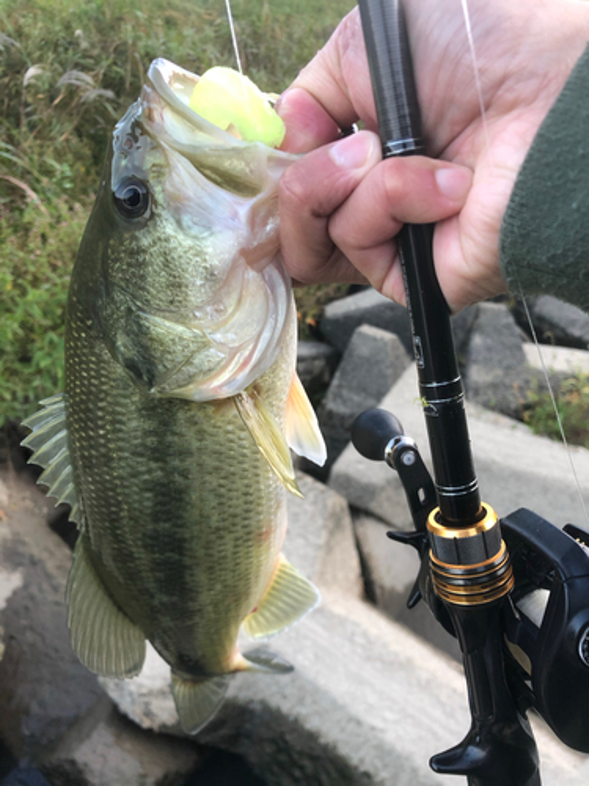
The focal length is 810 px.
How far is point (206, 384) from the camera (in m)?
0.393
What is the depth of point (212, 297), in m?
0.372
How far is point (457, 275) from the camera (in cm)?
33.6
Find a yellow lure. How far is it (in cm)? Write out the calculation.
Position in the image: (236, 106)
Edges: (198, 80), (283, 137)
Size in the image = √((283 - 198)² + (137 - 80)²) = 102 px
Physical size ≈ 4.2 cm
Depth = focal length × physical size / size in the image = 810 × 4.2 / 102 = 33.4 cm
